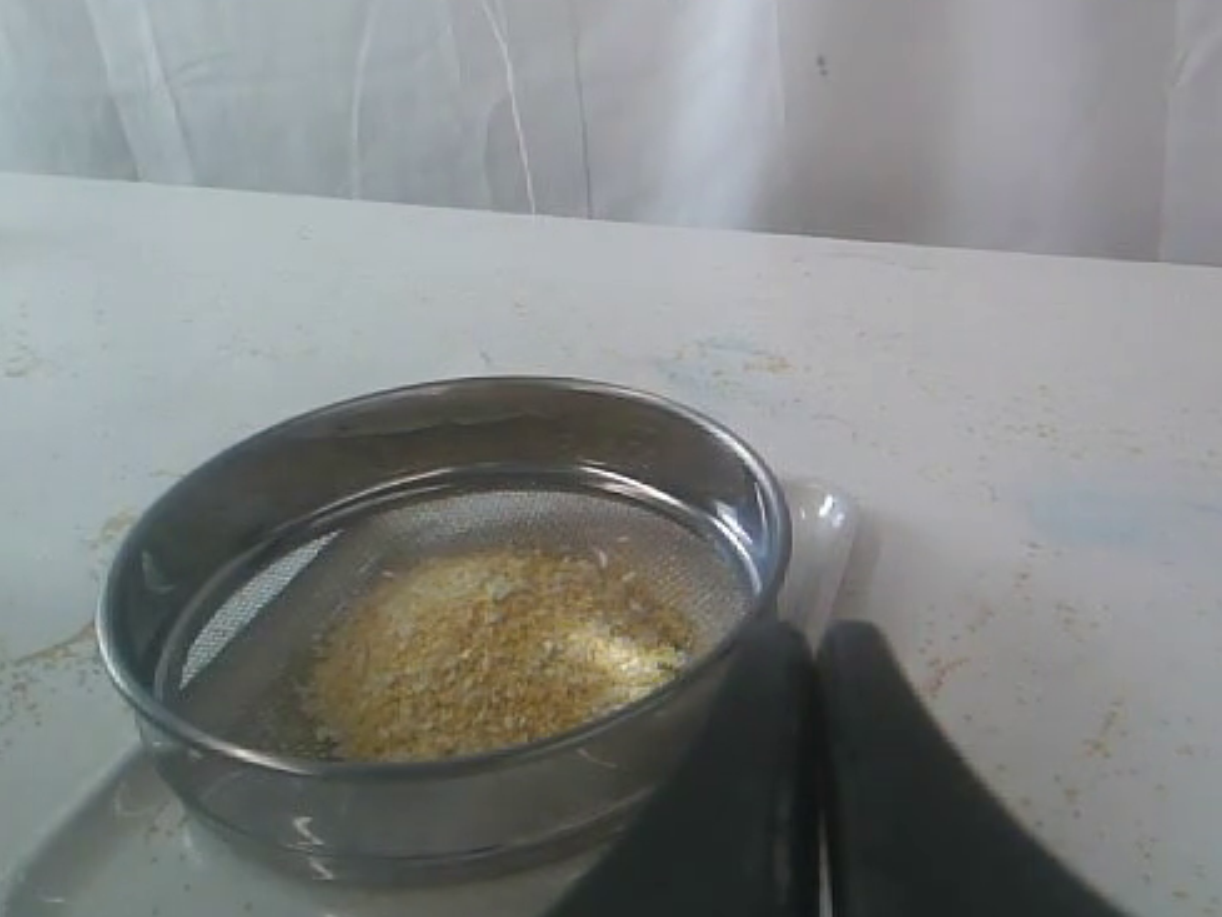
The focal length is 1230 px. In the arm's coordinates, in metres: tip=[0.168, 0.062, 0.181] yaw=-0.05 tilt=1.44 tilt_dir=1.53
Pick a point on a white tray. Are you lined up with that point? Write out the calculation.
White tray: at (128, 910)
Going straight down, the gripper lands: below the picture
Error right in the picture: about -0.175 m
Error up in the picture: about 0.136 m
Picture right, in the arm's axes = (cos(yaw), sin(yaw)) = (cos(-0.05), sin(-0.05)) = (0.999, -0.050)
Picture up, in the arm's axes = (-sin(yaw), cos(yaw)) = (0.050, 0.999)
Move = error right * picture right + error up * picture up = -0.175 * (0.999, -0.050) + 0.136 * (0.050, 0.999) = (-0.168, 0.145) m
New position = tip + move = (0.168, 0.062) + (-0.168, 0.145) = (0.000, 0.207) m
Distance to move = sqrt((-0.168)^2 + 0.145^2) = 0.222 m
Lined up (within 0.02 m)? 0.222 >= 0.02, so no
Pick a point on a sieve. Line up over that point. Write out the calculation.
Sieve: at (228, 585)
Going straight down, the gripper lands: below the picture
Error right in the picture: about -0.193 m
Error up in the picture: about 0.257 m
Picture right, in the arm's axes = (cos(yaw), sin(yaw)) = (cos(-0.05), sin(-0.05)) = (0.999, -0.050)
Picture up, in the arm's axes = (-sin(yaw), cos(yaw)) = (0.050, 0.999)
Move = error right * picture right + error up * picture up = -0.193 * (0.999, -0.050) + 0.257 * (0.050, 0.999) = (-0.180, 0.266) m
New position = tip + move = (0.168, 0.062) + (-0.180, 0.266) = (-0.012, 0.328) m
Distance to move = sqrt((-0.180)^2 + 0.266^2) = 0.321 m
Lined up before moving (within 0.02 m)? 0.321 >= 0.02, so no
